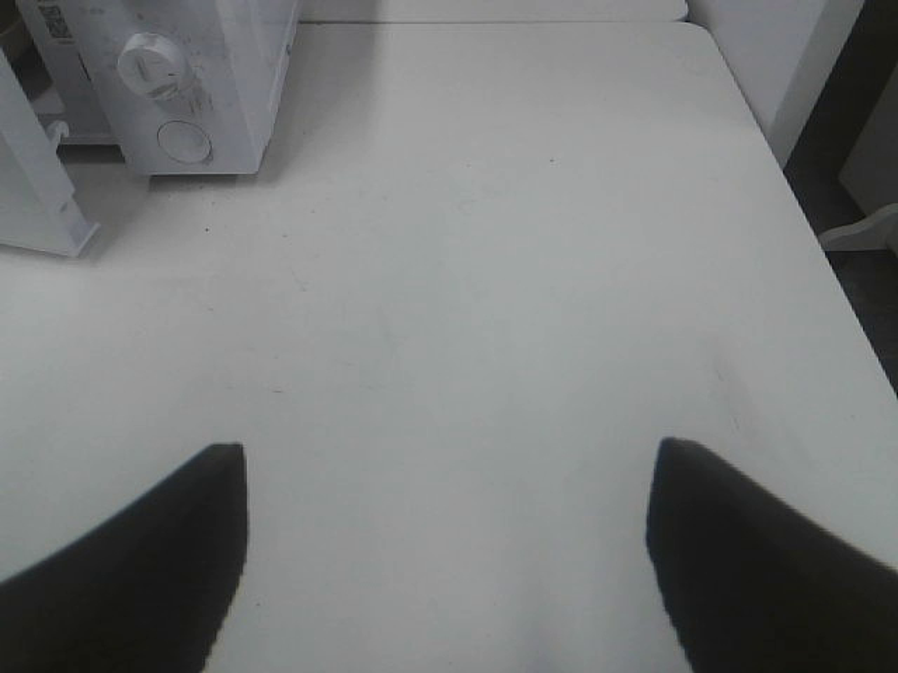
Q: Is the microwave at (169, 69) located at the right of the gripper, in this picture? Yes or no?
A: No.
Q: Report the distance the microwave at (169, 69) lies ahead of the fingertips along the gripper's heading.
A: 13.9 inches.
